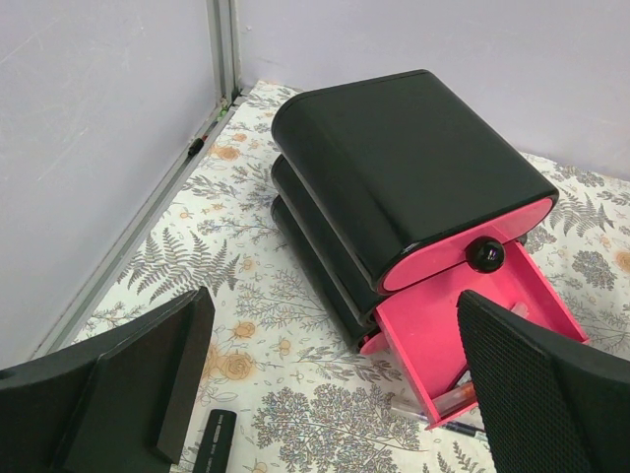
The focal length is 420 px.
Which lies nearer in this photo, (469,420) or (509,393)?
(509,393)

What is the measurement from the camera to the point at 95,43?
1.366 feet

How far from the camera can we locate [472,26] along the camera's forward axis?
1.814ft

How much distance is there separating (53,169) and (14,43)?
4.49 inches

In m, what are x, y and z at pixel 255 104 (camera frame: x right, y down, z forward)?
(-0.094, -0.209, 0.681)

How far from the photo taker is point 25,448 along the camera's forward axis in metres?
0.064

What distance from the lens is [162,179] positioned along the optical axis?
0.618 m

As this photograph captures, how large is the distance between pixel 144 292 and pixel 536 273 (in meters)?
0.401

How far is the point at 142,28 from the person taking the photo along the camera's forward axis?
0.476 metres

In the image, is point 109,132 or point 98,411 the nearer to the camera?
point 98,411

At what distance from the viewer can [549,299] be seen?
1.268 ft

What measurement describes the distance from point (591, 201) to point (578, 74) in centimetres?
18.6

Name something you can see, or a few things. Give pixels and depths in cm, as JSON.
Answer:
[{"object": "black marker", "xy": [215, 444], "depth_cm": 36.1}, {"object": "black drawer box", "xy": [411, 168], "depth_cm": 34.3}]

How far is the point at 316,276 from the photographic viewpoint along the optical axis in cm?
43.6

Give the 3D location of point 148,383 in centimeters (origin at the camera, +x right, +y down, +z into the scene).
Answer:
(-3.9, 3.5, 10.1)

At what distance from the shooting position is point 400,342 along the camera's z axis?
36.5 cm

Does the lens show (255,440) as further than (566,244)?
No

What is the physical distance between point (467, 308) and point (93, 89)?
0.436 meters
